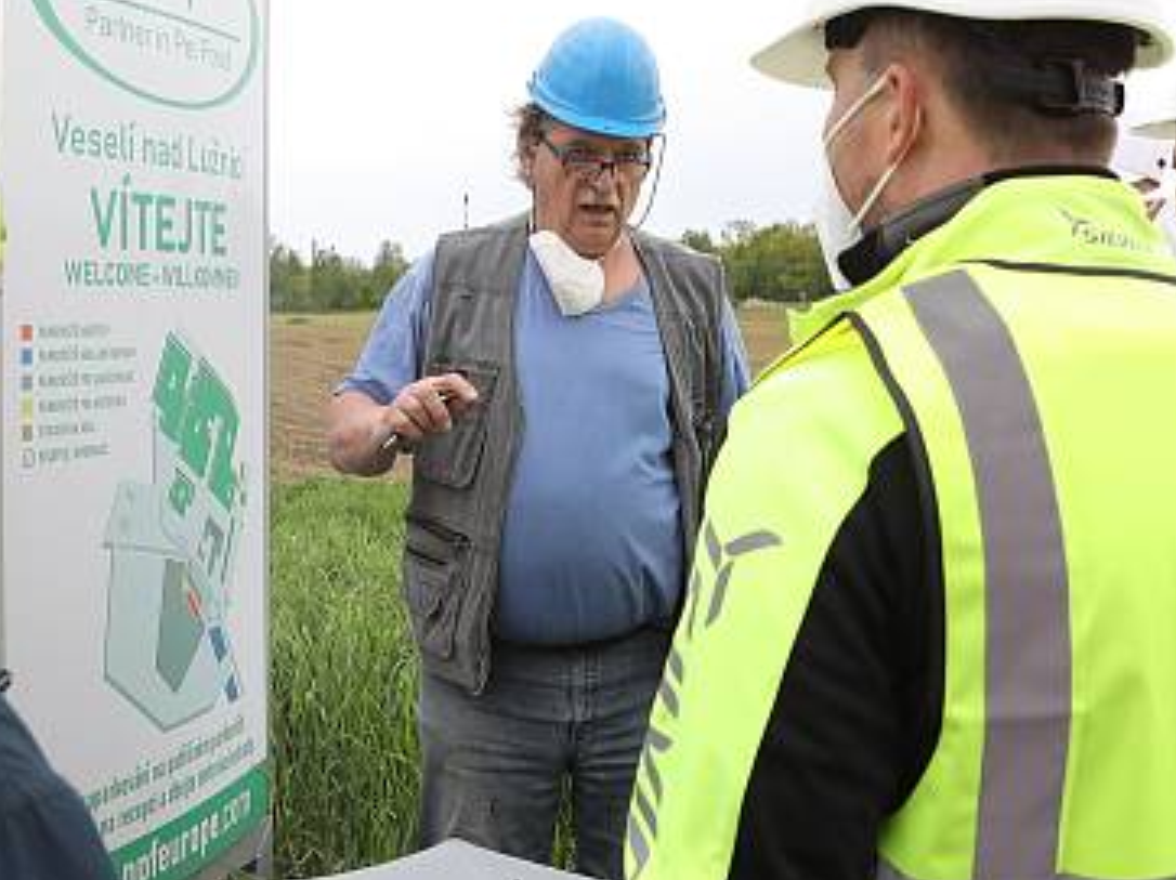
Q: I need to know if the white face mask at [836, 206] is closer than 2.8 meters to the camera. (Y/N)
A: Y
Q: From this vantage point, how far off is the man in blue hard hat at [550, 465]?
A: 2.49 meters.
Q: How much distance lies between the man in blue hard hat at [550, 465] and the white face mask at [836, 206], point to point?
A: The distance is about 1.10 meters.
